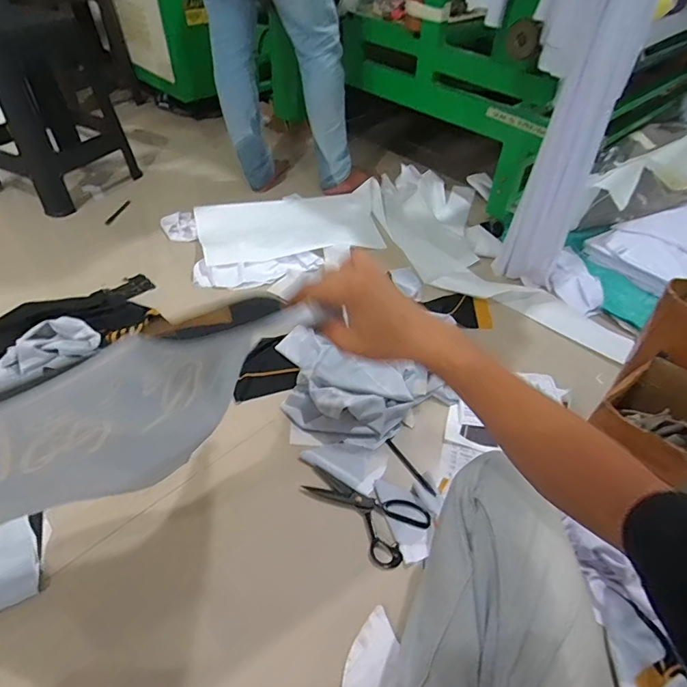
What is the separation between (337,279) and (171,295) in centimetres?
157.8

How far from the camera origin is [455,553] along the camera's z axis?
589 millimetres

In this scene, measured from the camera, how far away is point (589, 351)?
1.083m

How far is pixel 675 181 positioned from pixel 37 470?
209.3 cm

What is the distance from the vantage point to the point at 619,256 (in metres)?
1.336

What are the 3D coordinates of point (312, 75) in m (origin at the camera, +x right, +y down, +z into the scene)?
(-0.093, -0.798, 1.362)

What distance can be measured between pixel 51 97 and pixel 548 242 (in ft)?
5.658

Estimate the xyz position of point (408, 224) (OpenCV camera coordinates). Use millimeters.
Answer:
(204, -373, 1434)

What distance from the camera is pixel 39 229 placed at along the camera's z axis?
1648mm

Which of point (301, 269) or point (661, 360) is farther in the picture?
point (301, 269)

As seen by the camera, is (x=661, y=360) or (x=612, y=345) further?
(x=612, y=345)

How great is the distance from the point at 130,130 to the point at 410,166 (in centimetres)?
149.1

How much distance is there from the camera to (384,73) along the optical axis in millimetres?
1533

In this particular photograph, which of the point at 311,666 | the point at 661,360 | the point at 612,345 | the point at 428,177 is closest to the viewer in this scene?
the point at 311,666

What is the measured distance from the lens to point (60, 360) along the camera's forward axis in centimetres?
94.6

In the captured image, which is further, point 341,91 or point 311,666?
point 341,91

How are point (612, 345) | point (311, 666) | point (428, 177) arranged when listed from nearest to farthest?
point (311, 666)
point (612, 345)
point (428, 177)

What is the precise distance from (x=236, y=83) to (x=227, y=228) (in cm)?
44.7

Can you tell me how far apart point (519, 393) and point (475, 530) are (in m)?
0.256

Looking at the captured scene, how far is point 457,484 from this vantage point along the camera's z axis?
25.36 inches

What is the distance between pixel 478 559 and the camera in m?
0.564

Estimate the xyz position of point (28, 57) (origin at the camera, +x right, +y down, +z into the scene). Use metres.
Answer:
(-1.063, -0.964, 1.542)

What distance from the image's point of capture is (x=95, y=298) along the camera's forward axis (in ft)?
3.724
